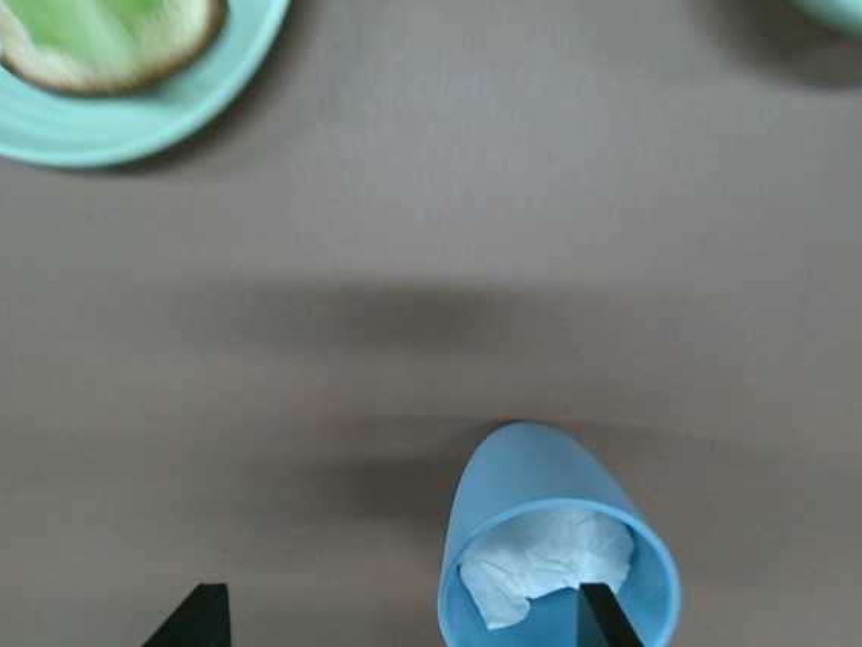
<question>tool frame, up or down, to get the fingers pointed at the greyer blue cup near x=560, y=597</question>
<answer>down</answer>
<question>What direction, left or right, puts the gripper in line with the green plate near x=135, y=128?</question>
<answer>left</answer>
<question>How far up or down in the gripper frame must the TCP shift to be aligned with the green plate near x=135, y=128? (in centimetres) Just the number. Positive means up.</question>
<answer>15</answer>
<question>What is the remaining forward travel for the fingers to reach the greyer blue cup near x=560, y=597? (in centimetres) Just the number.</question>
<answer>8</answer>
